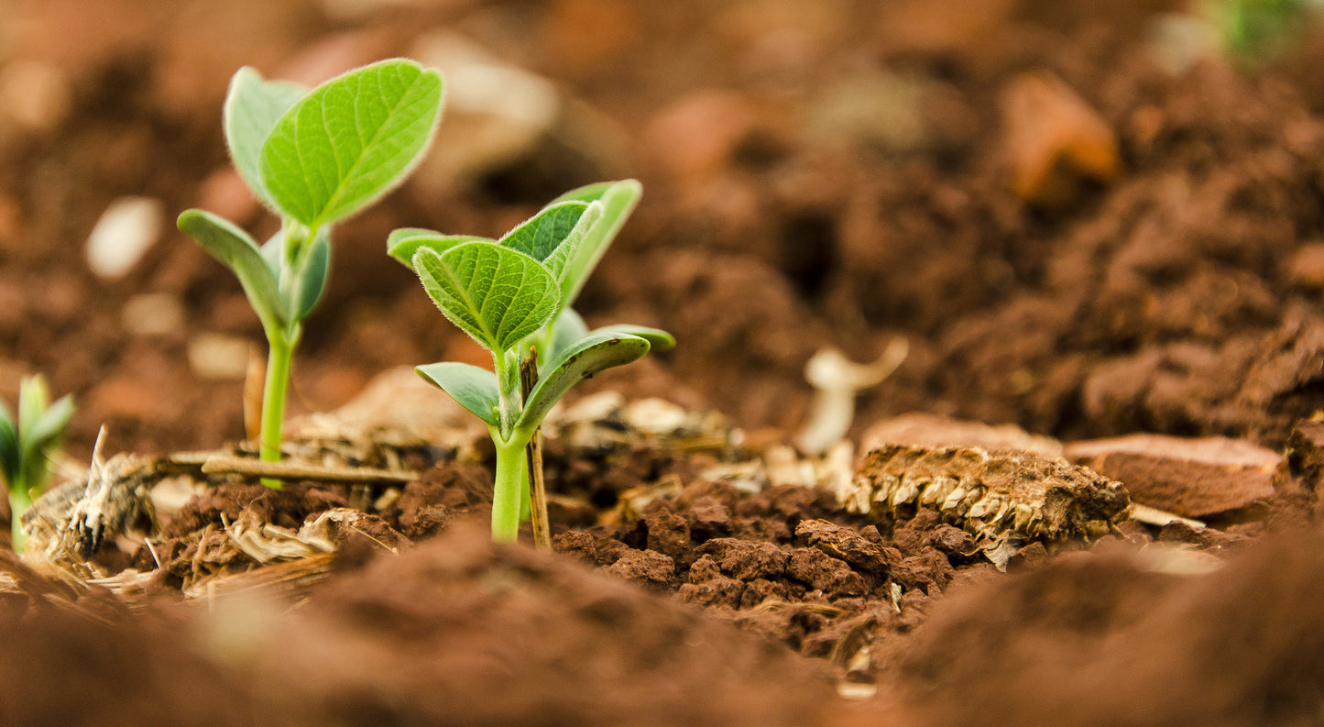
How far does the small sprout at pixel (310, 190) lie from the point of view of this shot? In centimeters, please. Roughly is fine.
17
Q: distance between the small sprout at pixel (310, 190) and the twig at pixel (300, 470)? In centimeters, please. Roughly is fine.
5
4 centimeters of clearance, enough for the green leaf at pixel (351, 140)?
yes
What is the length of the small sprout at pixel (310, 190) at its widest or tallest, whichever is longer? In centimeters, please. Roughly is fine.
7
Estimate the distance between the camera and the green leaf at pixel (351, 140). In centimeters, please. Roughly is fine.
16
